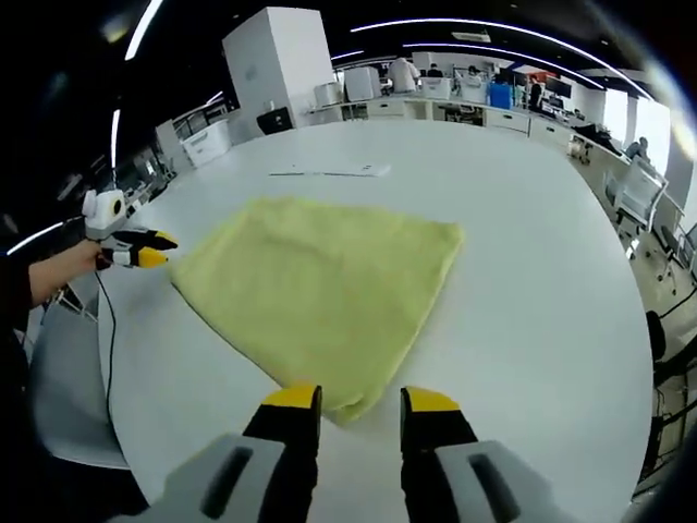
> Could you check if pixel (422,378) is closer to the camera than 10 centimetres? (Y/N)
N.
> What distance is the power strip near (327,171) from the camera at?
~41.6 centimetres.
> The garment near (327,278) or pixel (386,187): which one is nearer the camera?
The garment near (327,278).
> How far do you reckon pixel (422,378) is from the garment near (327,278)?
~12.4 centimetres.
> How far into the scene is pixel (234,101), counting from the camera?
~215.4 centimetres.
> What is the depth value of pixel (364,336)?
~17.1 centimetres.
